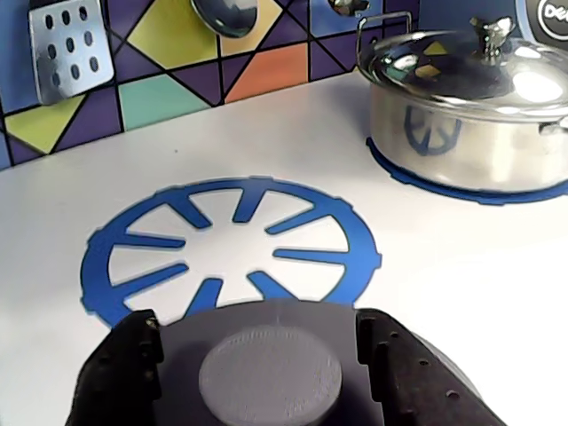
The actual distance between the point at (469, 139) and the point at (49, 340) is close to 0.15 m.
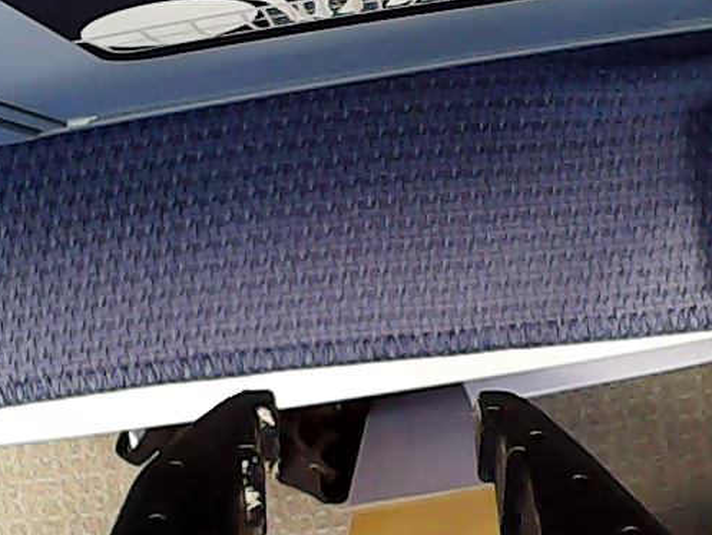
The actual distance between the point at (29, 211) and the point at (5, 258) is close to 0.02 m.
